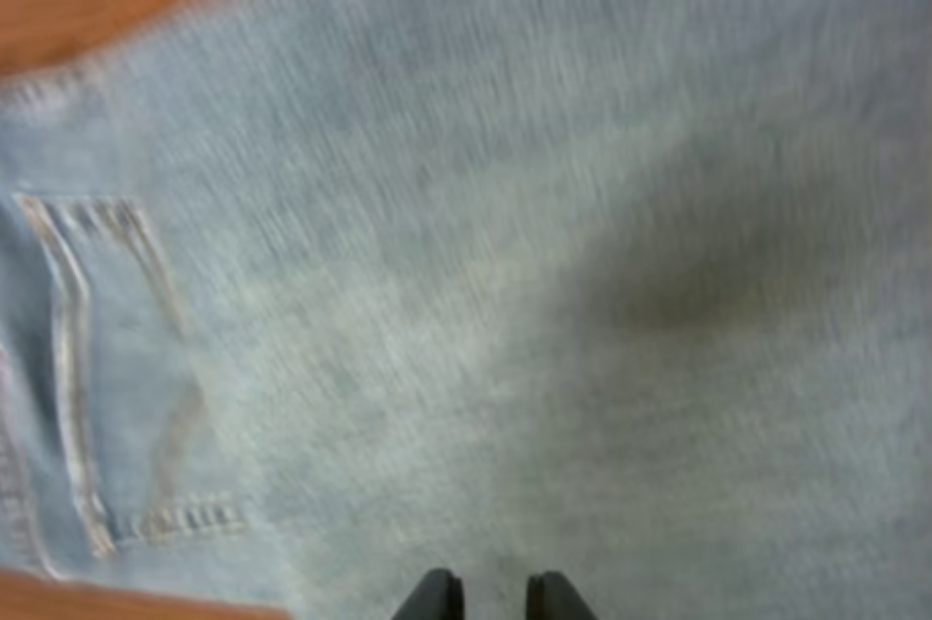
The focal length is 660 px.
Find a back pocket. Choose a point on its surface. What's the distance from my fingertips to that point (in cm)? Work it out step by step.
Where the fingertips would meet: pixel (490, 606), depth ≈ 9.5 cm
Back pocket: pixel (141, 455), depth ≈ 28.7 cm
Ahead = object depth - fingertip depth = 28.7 - 9.5 = 19.2 cm
Right of the fingertips ≈ -15.2 cm
Down from the fingertips ≈ 0.5 cm
Straight-line distance = sqrt(ahead^2 + right^2 + down^2) = sqrt(19.2^2 + (-15.2)^2 + 0.5^2) = 24.5 cm
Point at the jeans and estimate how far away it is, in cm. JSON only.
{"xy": [368, 288], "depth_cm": 23.9}
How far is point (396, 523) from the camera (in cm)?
25.1
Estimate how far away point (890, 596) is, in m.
0.199
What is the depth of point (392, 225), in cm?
23.2
